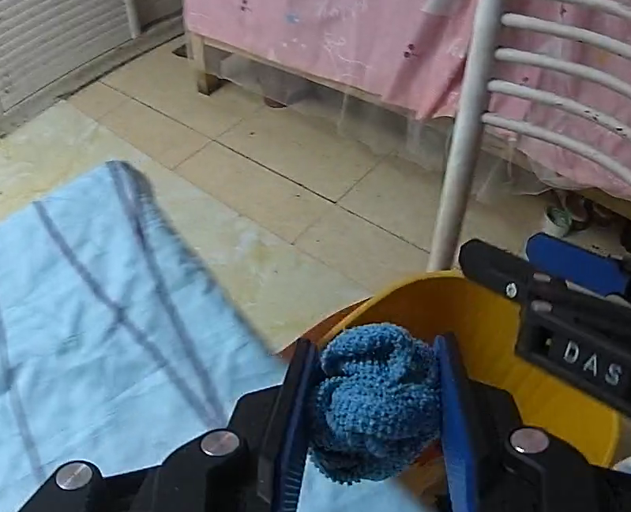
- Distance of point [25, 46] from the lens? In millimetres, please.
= 1520
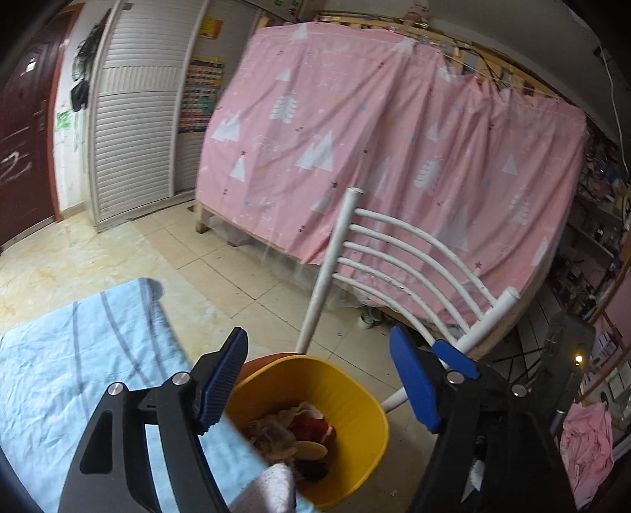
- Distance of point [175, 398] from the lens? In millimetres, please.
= 60
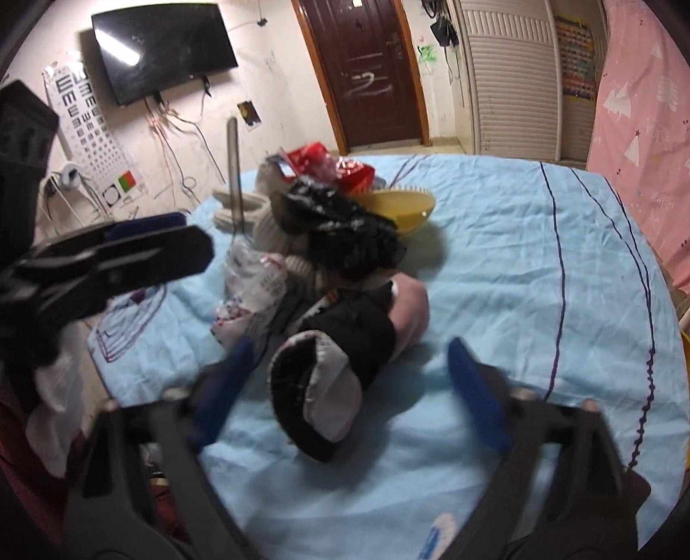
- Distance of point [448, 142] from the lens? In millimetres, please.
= 2170
